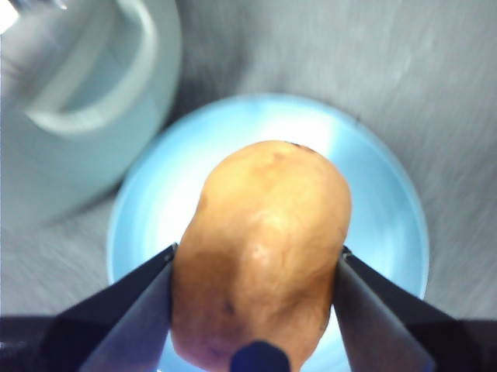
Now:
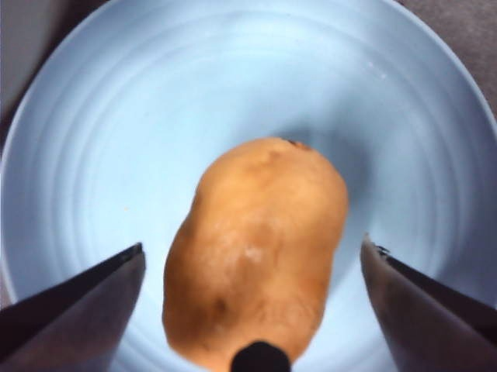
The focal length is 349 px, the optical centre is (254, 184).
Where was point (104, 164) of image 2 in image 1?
[175, 204]
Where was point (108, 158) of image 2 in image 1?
[178, 200]
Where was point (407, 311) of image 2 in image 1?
on the gripper
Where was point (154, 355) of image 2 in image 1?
hidden
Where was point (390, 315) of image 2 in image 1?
on the gripper
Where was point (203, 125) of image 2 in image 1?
hidden
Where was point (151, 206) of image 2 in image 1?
hidden
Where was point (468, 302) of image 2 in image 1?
on the gripper
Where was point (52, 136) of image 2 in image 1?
[148, 186]
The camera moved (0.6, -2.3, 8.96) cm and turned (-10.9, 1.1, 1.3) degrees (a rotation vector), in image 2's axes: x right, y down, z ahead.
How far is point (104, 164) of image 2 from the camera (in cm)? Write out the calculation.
In image 1: (175, 204)
Lens distortion: small
With the camera's turn undone = (175, 204) rotated by (10.9, -1.1, -1.3) degrees = (167, 139)
Shift in x = 167 - 104 = 63 px
Pixels from centre = 167 - 254 = -87 px
Depth = (focal length · move right - pixels from centre · move ahead) / shift = (349 · 0.6 - (-87) · 8.96) / 63 = (209.4 - (-779.52)) / 63 = 988.92 / 63 = 15.7 cm
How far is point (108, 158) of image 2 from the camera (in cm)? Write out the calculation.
In image 1: (178, 200)
Lens distortion: small
With the camera's turn undone = (178, 200) rotated by (10.9, -1.1, -1.3) degrees = (170, 135)
Shift in x = 170 - 108 = 62 px
Pixels from centre = 170 - 254 = -84 px
Depth = (focal length · move right - pixels from centre · move ahead) / shift = (349 · 0.6 - (-84) · 8.96) / 62 = (209.4 - (-752.64)) / 62 = 962.04 / 62 = 15.5 cm
